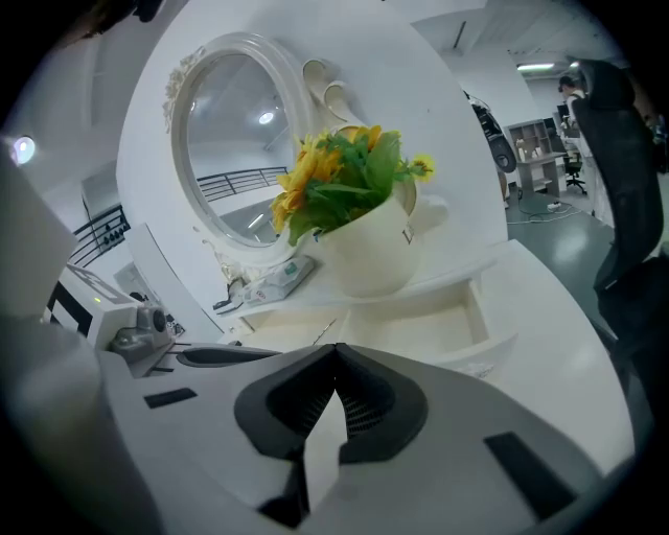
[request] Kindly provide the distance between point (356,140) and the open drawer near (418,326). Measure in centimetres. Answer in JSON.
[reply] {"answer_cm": 22.6}
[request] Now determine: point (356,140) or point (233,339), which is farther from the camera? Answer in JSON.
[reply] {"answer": "point (233,339)"}
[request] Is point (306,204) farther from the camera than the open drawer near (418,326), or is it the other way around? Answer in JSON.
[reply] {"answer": "open drawer near (418,326)"}
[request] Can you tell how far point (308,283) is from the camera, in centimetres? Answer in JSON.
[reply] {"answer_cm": 29.1}
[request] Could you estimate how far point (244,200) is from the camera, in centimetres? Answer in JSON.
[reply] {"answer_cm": 412.4}
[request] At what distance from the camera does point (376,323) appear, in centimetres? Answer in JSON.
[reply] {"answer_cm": 21.6}
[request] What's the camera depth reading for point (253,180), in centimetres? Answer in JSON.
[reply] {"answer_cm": 437.2}
